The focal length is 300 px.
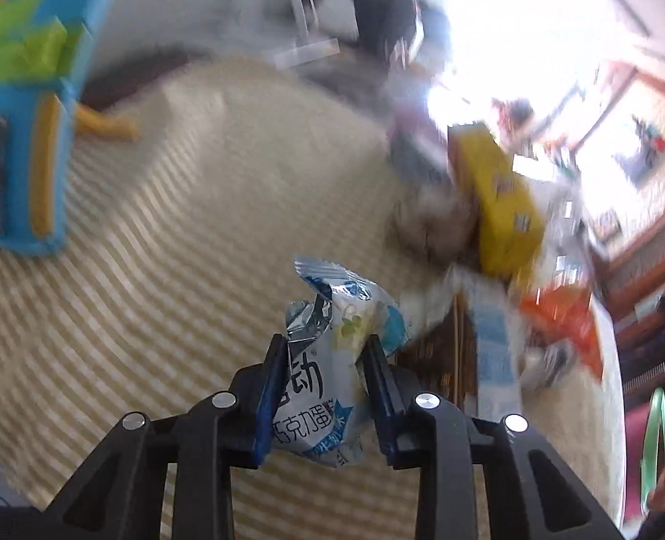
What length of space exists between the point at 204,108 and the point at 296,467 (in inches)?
12.78

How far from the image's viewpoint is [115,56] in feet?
0.871

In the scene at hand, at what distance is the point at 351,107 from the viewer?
392mm

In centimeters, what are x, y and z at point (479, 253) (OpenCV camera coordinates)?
(10.7, -1.2, 20.3)

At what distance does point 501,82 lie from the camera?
3792 millimetres

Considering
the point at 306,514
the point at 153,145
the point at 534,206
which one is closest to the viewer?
the point at 306,514

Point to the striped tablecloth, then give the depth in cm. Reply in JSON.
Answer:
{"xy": [153, 283], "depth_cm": 15.9}

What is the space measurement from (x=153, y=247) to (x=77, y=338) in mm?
76

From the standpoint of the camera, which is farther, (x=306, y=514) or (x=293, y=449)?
(x=306, y=514)

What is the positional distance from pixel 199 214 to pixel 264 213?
0.161ft

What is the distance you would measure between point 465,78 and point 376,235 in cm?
550.8

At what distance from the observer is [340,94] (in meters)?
0.410

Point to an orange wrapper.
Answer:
(565, 319)

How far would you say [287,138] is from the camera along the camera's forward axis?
0.286 meters

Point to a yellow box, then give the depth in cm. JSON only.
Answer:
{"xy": [502, 205], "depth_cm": 18.4}

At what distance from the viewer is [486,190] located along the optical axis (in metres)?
0.193

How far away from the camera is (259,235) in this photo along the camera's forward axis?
209 millimetres

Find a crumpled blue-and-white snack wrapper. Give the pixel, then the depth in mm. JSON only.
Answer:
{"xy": [325, 372], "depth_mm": 95}

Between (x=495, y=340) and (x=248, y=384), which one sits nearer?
(x=248, y=384)

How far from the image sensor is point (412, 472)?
0.501 feet

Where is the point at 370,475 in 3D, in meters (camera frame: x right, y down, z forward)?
(0.023, 0.117, 0.144)
